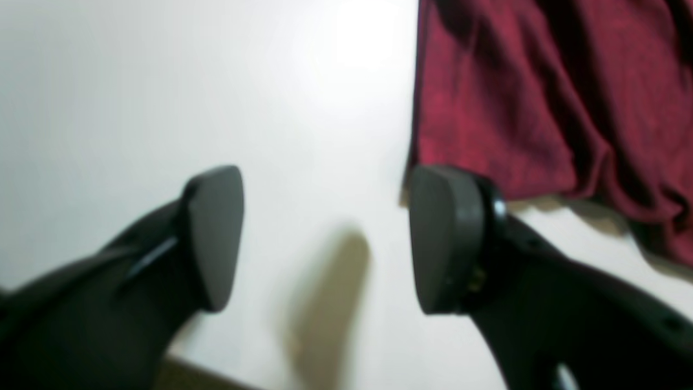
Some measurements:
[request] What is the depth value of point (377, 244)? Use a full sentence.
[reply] Point (377, 244) sits 0.146 m from the camera.
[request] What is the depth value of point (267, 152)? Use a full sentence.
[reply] Point (267, 152) sits 0.132 m from the camera.
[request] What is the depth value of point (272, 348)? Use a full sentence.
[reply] Point (272, 348) sits 0.134 m from the camera.
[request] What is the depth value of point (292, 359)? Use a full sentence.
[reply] Point (292, 359) sits 0.136 m from the camera.
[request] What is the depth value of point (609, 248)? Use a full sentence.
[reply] Point (609, 248) sits 0.184 m from the camera.
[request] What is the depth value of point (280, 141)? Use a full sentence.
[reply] Point (280, 141) sits 0.133 m from the camera.
